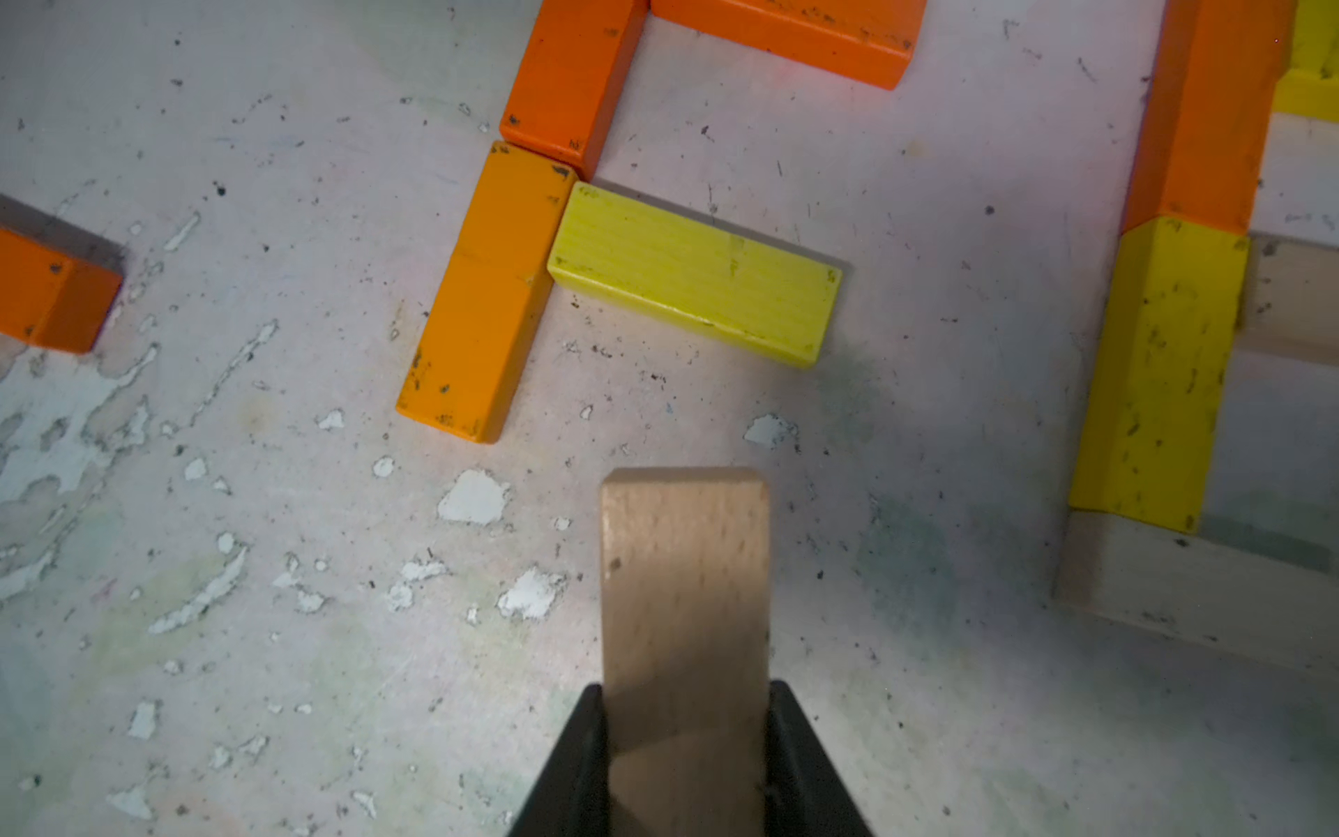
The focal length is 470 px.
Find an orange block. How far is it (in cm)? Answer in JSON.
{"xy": [583, 39], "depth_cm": 15.3}
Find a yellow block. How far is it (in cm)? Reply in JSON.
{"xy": [741, 291], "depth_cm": 14.8}
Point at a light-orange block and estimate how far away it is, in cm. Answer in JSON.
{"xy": [1224, 39], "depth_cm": 15.2}
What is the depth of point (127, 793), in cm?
15.4
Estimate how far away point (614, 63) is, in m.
0.153
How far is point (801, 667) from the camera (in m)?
0.154
